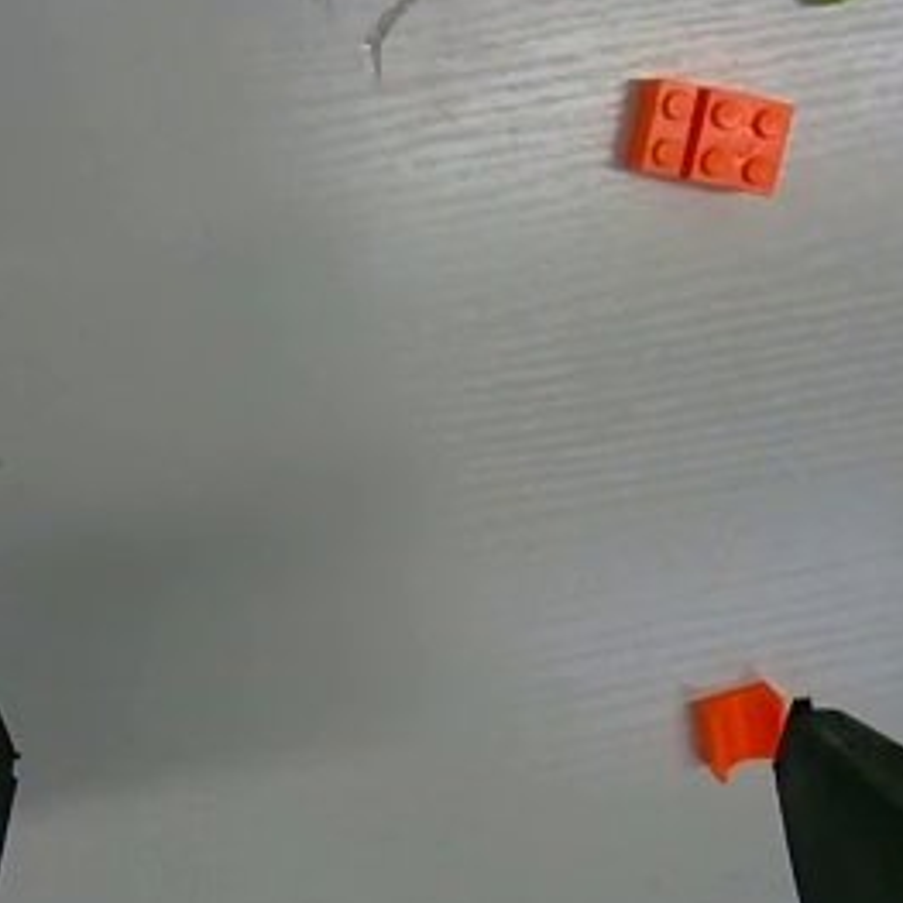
The red lego located at 698,135 — how long is it? Use a full sentence.
The longest measurement of the red lego located at 698,135 is around 1.0 inches.

Width across the red lego located at 698,135, please. Use a full sentence.
To fit around the red lego located at 698,135, the fingers should spread 0.6 inches.

Find the distance between the red lego located at 698,135 and the camera. Use a full sentence.
In camera coordinates, the red lego located at 698,135 has a depth of 9.2 inches.

